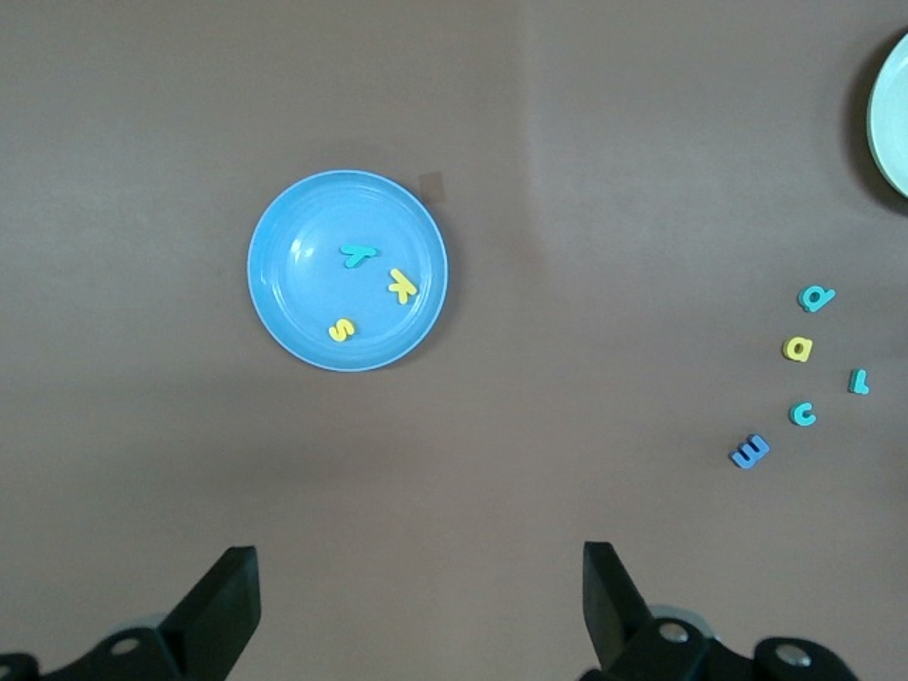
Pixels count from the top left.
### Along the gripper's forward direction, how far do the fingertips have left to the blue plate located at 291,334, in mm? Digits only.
404

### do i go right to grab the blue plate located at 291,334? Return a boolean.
False

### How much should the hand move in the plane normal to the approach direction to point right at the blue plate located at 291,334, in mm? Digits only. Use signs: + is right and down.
[-162, -40]

